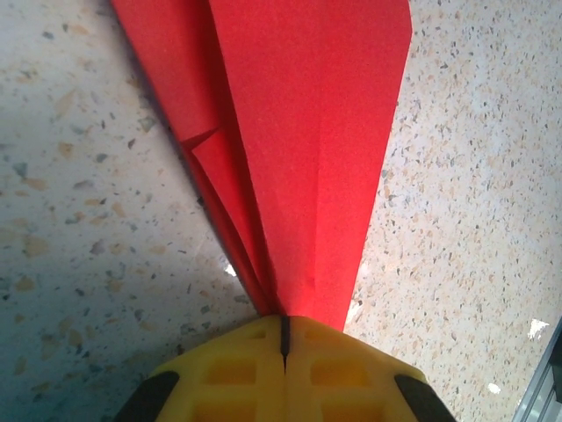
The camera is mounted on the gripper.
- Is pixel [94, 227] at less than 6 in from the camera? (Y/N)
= Y
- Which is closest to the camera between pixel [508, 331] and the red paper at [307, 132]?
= red paper at [307, 132]
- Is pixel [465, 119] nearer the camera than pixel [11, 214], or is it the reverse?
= pixel [11, 214]
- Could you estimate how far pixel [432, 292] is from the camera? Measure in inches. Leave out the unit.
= 6
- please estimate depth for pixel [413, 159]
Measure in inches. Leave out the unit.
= 5
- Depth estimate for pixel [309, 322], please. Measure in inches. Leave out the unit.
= 3
